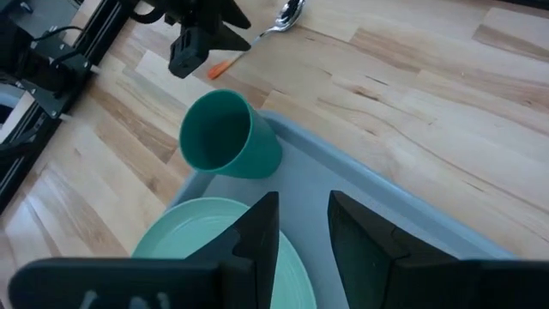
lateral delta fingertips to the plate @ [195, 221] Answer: 0.116 meters to the left
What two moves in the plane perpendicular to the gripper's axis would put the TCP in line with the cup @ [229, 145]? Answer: 0.066 meters to the left; 0.042 meters down
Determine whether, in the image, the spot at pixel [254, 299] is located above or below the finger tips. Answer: below
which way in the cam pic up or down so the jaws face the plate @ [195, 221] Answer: down
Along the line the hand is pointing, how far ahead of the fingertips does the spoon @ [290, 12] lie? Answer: 0.328 meters
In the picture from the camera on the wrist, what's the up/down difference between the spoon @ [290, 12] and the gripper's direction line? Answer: 0.108 meters up
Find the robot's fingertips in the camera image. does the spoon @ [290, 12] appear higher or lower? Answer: higher
